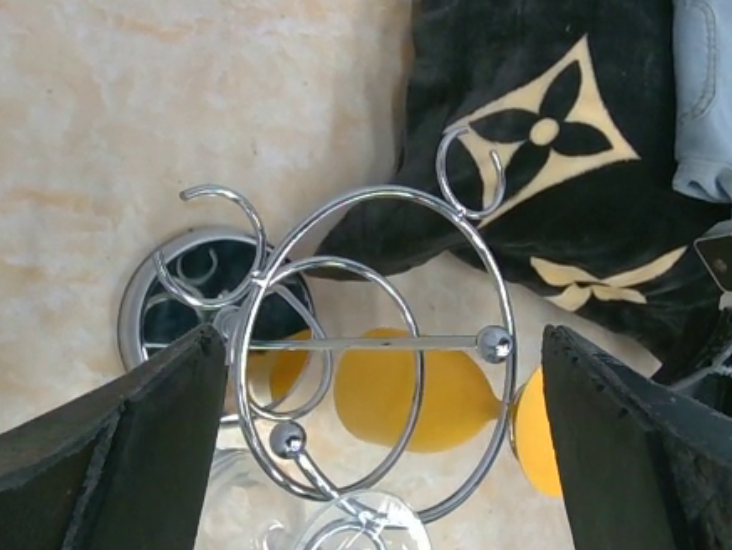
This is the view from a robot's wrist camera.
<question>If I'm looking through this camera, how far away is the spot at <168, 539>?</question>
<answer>4.4 in</answer>
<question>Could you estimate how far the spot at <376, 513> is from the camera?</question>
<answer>10.1 in</answer>
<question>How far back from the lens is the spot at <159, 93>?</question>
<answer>19.2 in</answer>
